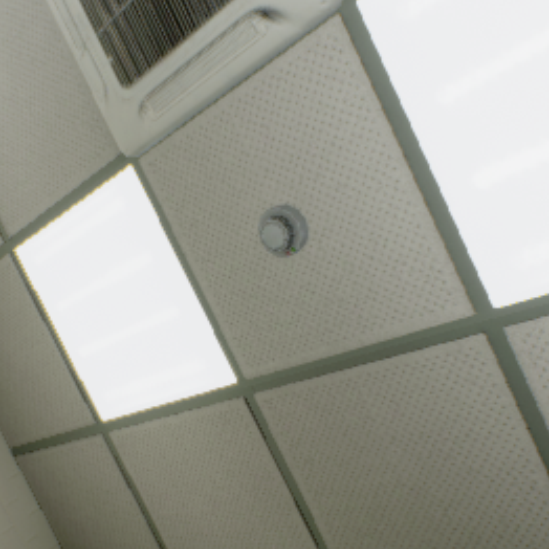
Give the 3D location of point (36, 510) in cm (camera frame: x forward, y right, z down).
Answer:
(382, -145, 144)

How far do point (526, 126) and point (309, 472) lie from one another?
4.78 ft

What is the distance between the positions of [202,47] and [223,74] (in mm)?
105

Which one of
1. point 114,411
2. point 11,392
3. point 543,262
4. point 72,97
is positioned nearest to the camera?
point 543,262

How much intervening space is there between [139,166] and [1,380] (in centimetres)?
177

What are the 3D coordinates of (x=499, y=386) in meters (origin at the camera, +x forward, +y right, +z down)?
(2.06, 0.66, 0.34)

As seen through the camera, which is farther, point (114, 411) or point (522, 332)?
point (114, 411)

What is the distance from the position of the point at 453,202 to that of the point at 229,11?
87 cm

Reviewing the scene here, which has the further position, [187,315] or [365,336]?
[187,315]

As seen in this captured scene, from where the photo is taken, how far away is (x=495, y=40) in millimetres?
1790

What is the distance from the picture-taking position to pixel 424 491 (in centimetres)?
231

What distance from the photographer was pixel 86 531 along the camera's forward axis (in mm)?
3613

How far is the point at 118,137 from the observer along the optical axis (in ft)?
8.13

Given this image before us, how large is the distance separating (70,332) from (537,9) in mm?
2297

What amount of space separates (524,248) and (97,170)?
5.32ft

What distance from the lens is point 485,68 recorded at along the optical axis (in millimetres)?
1821

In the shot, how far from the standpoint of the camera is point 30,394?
348 cm

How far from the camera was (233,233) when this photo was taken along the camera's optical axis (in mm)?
2406

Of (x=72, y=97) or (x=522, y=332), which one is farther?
(x=72, y=97)

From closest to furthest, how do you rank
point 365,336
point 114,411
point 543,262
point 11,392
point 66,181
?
point 543,262
point 365,336
point 66,181
point 114,411
point 11,392

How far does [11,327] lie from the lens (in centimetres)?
337

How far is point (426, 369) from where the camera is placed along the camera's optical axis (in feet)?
7.11

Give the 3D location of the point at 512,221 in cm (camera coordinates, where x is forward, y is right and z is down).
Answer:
(190, 62, -13)
